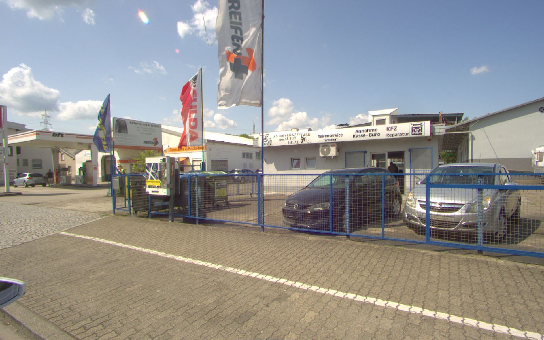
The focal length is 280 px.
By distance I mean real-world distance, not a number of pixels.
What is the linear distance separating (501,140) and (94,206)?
33.1m

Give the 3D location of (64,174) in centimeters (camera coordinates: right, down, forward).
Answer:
(-2365, -13, 3168)

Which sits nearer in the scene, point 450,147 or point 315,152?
point 315,152

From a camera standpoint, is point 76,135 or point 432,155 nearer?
point 432,155

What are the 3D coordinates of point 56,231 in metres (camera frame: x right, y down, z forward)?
(-5.39, 1.35, 6.94)

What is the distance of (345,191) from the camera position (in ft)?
18.1

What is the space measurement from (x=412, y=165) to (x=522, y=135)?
2102cm

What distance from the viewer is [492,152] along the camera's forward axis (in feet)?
88.2

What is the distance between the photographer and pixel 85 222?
801cm

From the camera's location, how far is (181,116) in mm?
13456

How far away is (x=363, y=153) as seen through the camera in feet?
46.7

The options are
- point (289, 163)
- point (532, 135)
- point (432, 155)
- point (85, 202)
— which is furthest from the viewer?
point (532, 135)

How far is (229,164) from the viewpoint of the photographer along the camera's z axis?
109 feet

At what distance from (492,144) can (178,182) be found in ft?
101

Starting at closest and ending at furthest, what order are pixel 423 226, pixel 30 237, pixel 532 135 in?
pixel 423 226, pixel 30 237, pixel 532 135

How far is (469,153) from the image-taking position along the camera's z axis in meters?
31.6

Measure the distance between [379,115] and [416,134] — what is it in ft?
219

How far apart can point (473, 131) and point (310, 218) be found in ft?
97.2

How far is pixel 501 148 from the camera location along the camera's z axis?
26.5 metres

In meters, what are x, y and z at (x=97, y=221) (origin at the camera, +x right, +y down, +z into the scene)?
(-5.09, 1.29, 8.09)

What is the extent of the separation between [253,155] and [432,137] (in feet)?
87.9

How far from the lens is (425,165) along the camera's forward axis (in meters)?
12.8

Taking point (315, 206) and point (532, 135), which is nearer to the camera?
point (315, 206)
